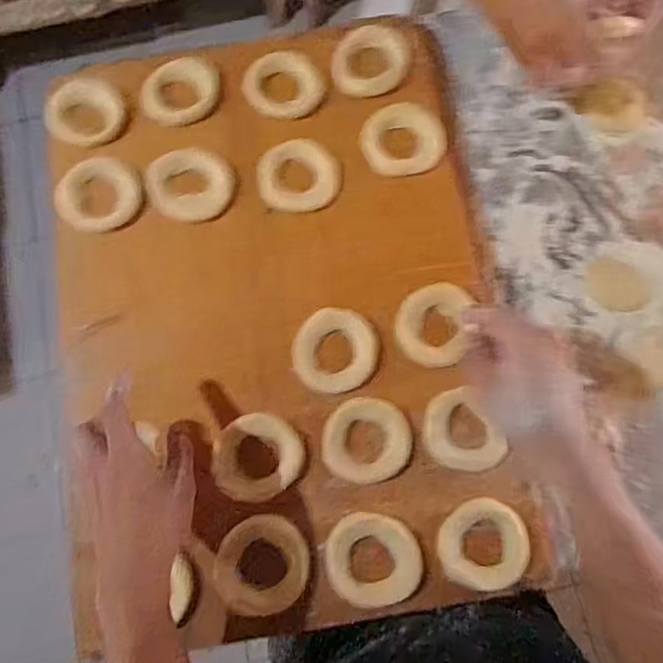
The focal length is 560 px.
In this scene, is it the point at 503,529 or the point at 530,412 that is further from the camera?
the point at 503,529

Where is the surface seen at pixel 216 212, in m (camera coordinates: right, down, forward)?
(-0.121, -0.125, 0.577)

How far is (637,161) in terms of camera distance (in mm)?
632

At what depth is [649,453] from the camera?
0.567 m

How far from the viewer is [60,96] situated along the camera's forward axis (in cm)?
61.4

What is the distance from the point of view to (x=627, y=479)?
56.1 cm

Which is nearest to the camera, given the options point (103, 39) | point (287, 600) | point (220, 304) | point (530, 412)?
point (530, 412)

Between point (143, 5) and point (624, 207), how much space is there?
149.0cm

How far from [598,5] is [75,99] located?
0.551 metres

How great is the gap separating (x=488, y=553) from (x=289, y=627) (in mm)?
187

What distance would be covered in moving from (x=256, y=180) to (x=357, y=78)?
15.6 centimetres

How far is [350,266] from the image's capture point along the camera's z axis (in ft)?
1.951

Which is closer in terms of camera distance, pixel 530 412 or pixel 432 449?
pixel 530 412

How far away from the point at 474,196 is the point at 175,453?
42.2cm

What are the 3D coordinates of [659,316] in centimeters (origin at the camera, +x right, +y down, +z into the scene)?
(33.9, -1.6, 58.1)

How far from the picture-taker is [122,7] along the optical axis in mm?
1529

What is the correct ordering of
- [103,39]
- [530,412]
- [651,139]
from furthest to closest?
1. [103,39]
2. [651,139]
3. [530,412]

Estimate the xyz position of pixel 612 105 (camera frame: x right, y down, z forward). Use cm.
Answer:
(32.2, -26.0, 63.1)

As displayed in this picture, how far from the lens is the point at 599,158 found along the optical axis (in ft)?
2.077

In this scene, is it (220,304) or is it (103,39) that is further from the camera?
(103,39)

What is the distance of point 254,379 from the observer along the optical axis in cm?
55.3

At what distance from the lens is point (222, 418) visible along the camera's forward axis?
0.533m

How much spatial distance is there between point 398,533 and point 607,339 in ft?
0.982
